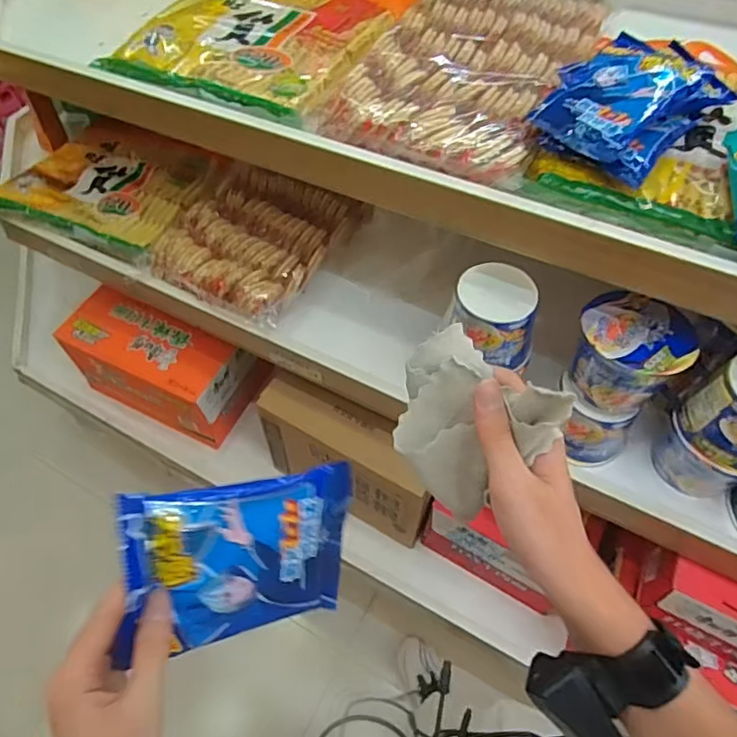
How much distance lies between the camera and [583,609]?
352 mm

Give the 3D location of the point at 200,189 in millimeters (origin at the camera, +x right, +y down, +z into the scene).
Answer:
(-345, -365, 1109)

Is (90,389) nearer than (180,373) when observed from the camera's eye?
No

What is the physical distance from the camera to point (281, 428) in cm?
104.1

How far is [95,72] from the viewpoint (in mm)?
798

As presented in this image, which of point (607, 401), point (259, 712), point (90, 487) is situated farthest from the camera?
point (259, 712)

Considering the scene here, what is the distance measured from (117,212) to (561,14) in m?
0.837

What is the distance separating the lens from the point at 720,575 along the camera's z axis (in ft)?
2.538

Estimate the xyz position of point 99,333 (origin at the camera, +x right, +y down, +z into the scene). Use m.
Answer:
(-0.590, -0.077, 1.179)

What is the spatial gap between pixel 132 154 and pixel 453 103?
76.0 centimetres

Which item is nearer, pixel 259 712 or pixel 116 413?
pixel 116 413

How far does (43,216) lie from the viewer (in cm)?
101.8

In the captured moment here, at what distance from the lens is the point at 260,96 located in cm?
78.6

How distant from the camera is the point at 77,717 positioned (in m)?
0.310

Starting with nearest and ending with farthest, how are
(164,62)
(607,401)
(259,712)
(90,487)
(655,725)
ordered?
1. (655,725)
2. (607,401)
3. (164,62)
4. (90,487)
5. (259,712)

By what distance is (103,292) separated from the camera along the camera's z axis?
121.6cm

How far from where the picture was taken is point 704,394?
70.7 centimetres

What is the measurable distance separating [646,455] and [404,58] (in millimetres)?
668

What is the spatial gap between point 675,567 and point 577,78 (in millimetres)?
649

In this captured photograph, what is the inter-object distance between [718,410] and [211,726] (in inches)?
86.27

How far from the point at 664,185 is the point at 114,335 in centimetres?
103.6

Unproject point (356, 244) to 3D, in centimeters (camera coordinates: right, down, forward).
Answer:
(-2.5, -23.2, 104.1)

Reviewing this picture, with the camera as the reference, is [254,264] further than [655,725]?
Yes
